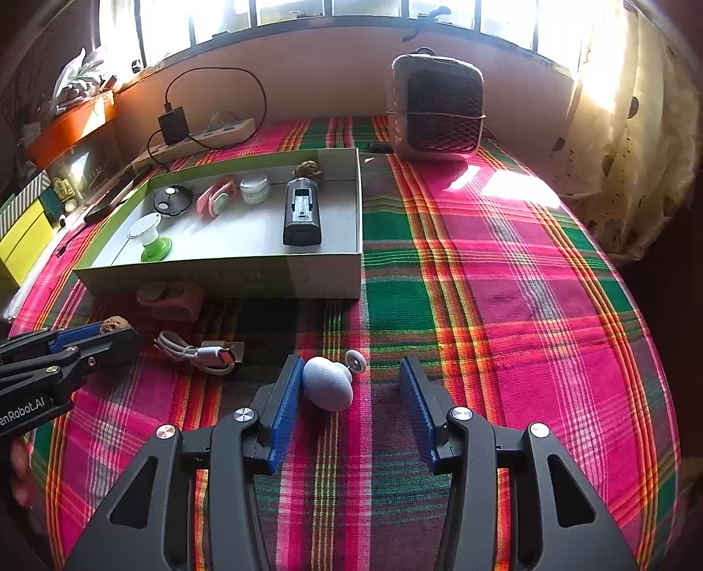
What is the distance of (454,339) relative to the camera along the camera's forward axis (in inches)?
5.44

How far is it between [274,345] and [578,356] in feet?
0.617

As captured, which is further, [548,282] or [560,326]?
[548,282]

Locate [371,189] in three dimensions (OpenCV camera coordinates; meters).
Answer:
(0.020, -0.096, 0.235)

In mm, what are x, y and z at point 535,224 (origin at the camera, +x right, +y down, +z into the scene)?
(181, -68, 211)

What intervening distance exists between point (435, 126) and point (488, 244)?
6.08 inches

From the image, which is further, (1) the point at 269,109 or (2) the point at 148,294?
(1) the point at 269,109

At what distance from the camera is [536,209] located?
0.229 m

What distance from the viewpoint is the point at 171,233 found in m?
0.208

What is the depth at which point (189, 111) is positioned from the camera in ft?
1.316

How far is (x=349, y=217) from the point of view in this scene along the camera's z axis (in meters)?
0.206

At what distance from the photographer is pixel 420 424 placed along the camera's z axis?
0.266 feet

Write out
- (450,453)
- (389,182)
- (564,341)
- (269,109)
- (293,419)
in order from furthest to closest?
(269,109)
(389,182)
(564,341)
(293,419)
(450,453)

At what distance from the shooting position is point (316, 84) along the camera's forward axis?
1.289ft

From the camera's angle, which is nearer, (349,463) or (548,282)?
(349,463)

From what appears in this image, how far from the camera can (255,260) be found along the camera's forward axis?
132mm

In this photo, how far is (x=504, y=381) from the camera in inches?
4.73

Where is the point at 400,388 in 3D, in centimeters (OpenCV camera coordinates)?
(2.3, 4.4, 11.8)

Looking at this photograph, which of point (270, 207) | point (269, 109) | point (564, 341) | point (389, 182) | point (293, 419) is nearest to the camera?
point (293, 419)

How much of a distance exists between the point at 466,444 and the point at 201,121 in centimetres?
65.0

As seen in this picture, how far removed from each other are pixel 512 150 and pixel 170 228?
64.2cm

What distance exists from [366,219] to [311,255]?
9.3cm

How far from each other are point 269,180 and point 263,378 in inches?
7.71
